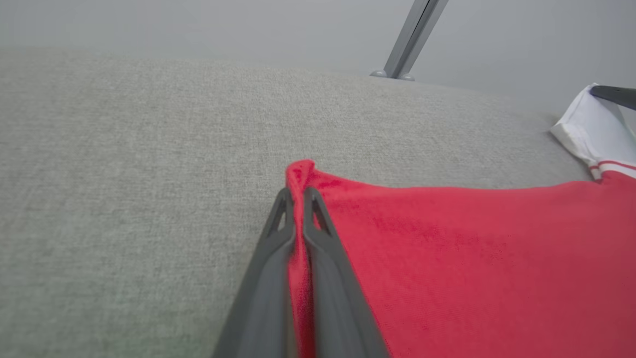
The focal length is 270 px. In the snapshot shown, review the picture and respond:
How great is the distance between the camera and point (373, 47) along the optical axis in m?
0.533

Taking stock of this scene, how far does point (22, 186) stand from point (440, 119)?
26.4 cm

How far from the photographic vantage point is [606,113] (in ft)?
0.861

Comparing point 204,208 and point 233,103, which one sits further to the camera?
point 233,103

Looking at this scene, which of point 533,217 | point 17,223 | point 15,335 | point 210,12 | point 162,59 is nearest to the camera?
point 15,335

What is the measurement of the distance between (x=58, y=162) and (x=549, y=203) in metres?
0.285

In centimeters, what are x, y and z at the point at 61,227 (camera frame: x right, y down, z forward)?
(-10.5, 2.0, 10.2)

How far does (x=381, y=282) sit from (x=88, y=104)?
0.630 ft

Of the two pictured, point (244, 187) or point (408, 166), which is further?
point (408, 166)

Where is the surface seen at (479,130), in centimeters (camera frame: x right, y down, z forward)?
(13.3, -4.0, 22.6)

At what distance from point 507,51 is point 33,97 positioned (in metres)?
0.757

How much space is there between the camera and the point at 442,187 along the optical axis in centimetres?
16.2

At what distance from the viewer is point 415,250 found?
0.129 meters

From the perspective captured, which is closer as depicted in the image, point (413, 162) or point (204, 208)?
point (204, 208)

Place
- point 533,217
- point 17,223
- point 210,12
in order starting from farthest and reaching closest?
point 210,12 > point 533,217 > point 17,223

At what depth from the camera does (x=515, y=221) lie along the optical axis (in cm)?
15.7

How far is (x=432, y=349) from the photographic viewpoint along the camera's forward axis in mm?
103

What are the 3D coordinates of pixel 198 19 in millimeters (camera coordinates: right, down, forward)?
(-209, -279, 455)

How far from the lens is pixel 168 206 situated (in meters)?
0.120

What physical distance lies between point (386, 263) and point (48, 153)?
0.566 ft

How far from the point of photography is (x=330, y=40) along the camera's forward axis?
51.2cm

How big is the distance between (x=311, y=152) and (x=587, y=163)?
0.253m

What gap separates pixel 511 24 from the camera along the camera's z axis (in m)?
0.533
